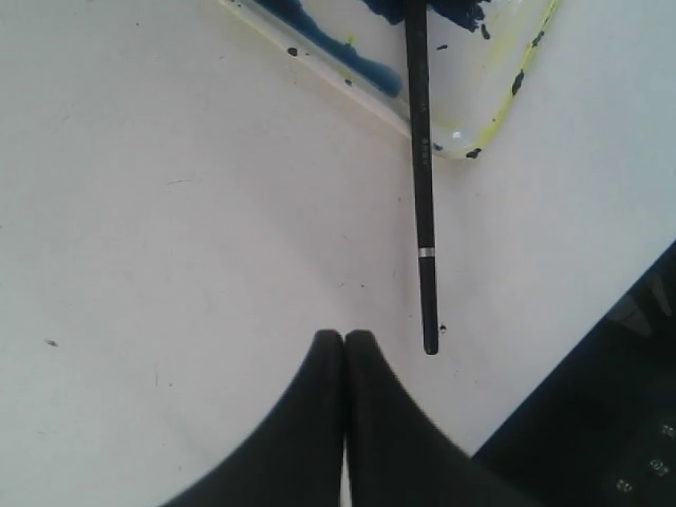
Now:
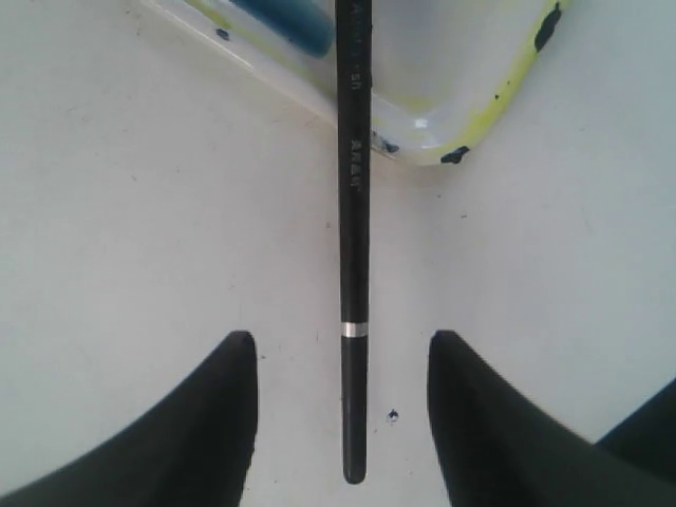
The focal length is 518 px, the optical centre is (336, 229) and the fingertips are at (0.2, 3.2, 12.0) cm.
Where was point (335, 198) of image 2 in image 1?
[408, 176]
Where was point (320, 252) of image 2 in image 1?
[395, 216]
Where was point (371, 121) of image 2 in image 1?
[430, 130]
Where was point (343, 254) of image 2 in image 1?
[418, 206]
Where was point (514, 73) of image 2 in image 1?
[502, 106]
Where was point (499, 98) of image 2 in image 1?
[495, 121]
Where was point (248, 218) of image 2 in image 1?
[353, 193]
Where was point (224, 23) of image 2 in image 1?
[348, 77]
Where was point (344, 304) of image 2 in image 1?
[419, 237]
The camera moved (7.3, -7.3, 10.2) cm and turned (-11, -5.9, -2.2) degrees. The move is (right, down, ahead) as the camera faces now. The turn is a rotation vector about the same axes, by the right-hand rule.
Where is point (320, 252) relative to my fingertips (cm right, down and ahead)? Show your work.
In image 1: (395, 216)
Lens distortion: small
With the camera's turn undone = (395, 216) rotated by (11, 5.9, 2.2) degrees = (455, 117)
Disparity in x = 455 - 320 = 135 px
Pixels from centre = 455 - 336 = 119 px
Depth = (focal length × move right - pixels from centre × move ahead) / disparity = (518 × 7.3 - 119 × 10.2) / 135 = (3781.4 - 1213.8) / 135 = 2567.6 / 135 = 19.0 cm
Right of the camera = (x - centre x) × depth / focal length = (320 - 336) × 19.0 / 518 = -0.6 cm
Down from the camera = (y - centre y) × depth / focal length = (252 - 229) × 19.0 / 518 = 0.8 cm
Offset = (right, down, depth) - fingertips = (-0.6, 0.8, 19.0) - (0.2, 3.2, 12.0) = (-0.8, -2.4, 7.0) cm
Between the fingers? no
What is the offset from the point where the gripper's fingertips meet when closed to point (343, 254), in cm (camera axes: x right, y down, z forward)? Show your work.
In image 1: (418, 206)
Lens distortion: small
With the camera's turn undone = (418, 206) rotated by (11, 5.9, 2.2) degrees = (480, 107)
Disparity in y = 107 - 254 = -147 px
Pixels from centre = 107 - 229 = -122 px
Depth = (focal length × move down - pixels from centre × move ahead) / disparity = (518 × (-7.3) - (-122) × 10.2) / (-147) = (-3781.4 - (-1244.4)) / (-147) = -2537 / (-147) = 17.3 cm
Right of the camera = (x - centre x) × depth / focal length = (343 - 336) × 17.3 / 518 = 0.2 cm
Down from the camera = (y - centre y) × depth / focal length = (254 - 229) × 17.3 / 518 = 0.8 cm
Offset = (right, down, depth) - fingertips = (0.2, 0.8, 17.3) - (0.2, 3.2, 12.0) = (0.0, -2.4, 5.3) cm
Between the fingers? no
